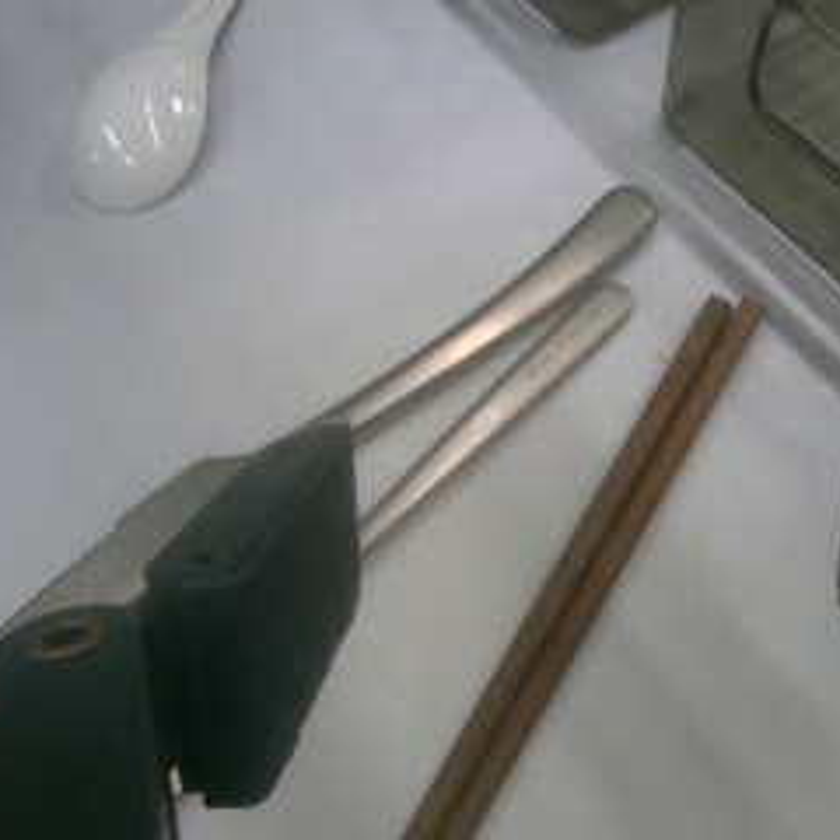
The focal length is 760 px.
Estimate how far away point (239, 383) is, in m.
0.20
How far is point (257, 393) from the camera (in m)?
0.20
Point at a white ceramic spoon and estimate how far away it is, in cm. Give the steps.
Pixel: (141, 113)
Opposite edges: (94, 86), (206, 114)
Size in pixels = √((206 - 94)² + (114 - 86)²) = 115 px
Physical size ≈ 3.4 cm
Depth = focal length · physical size / size in pixels = 760 · 3.4 / 115 = 22.5 cm
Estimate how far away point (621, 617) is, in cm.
17.2
